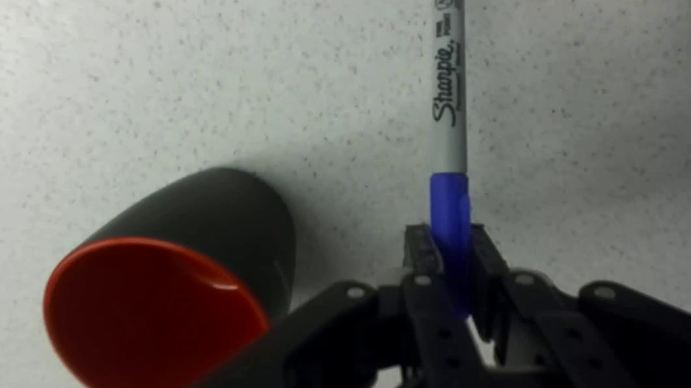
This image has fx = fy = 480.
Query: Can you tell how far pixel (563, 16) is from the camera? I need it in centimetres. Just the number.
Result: 19.6
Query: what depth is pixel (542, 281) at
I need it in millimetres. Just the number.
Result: 127
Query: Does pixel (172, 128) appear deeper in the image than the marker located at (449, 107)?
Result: yes
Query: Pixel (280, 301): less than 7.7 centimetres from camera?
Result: no
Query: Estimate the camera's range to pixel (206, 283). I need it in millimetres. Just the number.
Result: 258
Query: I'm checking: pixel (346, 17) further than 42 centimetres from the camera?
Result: no
